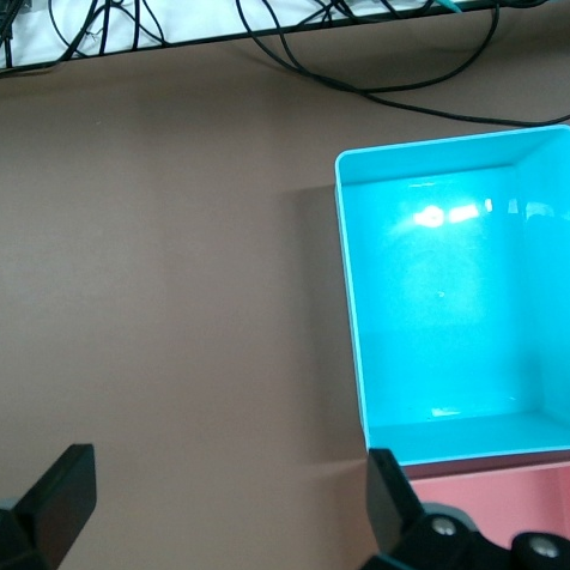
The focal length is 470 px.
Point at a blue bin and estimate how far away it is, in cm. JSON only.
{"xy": [468, 252], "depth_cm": 55.9}
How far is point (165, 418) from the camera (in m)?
0.574
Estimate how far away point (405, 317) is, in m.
0.561
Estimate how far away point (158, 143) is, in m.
0.580
